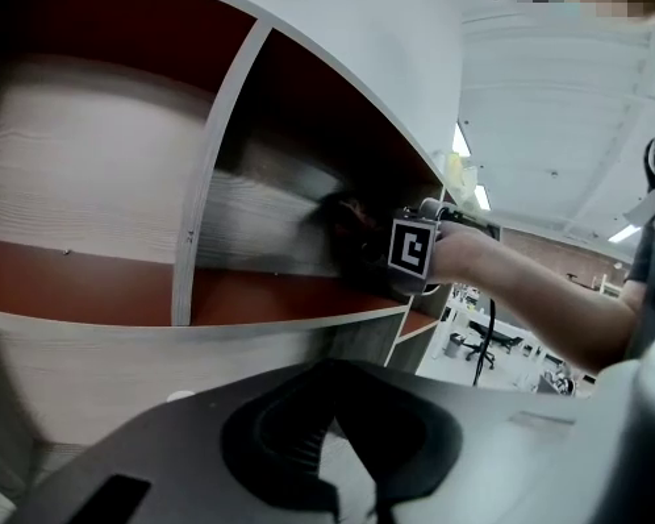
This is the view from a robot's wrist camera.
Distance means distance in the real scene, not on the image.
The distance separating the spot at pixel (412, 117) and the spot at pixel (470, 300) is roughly 2630 mm.
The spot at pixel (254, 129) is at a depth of 213 mm.
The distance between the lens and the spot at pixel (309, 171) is 279 mm.
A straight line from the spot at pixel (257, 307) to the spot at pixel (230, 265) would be 105 mm long.
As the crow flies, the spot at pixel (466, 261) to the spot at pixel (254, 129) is 279 mm.
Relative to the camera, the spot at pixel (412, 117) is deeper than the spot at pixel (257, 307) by 227 mm.
